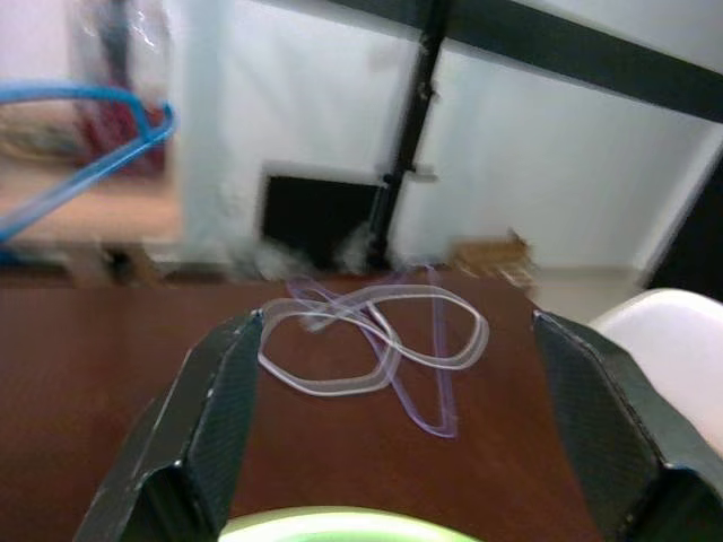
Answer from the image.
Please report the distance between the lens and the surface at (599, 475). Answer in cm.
Roughly 8.0 cm
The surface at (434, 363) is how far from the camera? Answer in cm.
Roughly 51.7 cm
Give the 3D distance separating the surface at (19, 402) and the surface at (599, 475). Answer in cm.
Roughly 42.6 cm
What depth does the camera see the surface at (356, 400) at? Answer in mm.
Roughly 436 mm
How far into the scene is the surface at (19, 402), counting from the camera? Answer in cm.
Roughly 36.2 cm
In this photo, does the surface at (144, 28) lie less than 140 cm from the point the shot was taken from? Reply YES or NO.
YES
